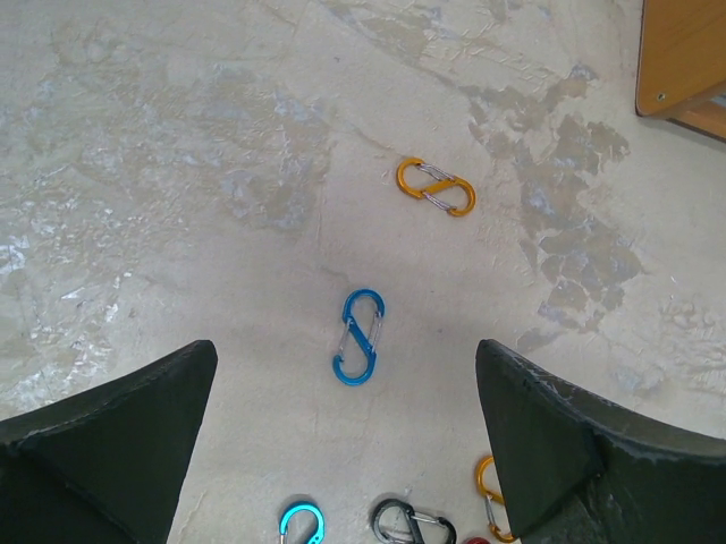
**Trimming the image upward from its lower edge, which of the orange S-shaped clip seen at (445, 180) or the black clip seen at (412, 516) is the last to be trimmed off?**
the orange S-shaped clip

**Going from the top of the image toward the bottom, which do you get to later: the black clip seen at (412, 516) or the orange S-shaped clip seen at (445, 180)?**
the black clip

